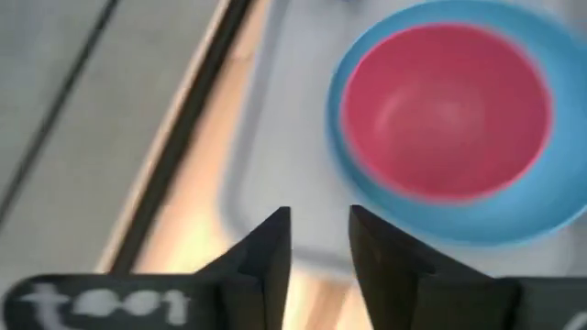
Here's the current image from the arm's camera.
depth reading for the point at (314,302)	28.7 cm
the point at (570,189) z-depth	26.0 cm
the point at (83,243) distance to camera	132.3 cm
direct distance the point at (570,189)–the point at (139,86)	171.2 cm
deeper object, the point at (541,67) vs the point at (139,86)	the point at (139,86)
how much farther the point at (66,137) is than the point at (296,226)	122.6 cm
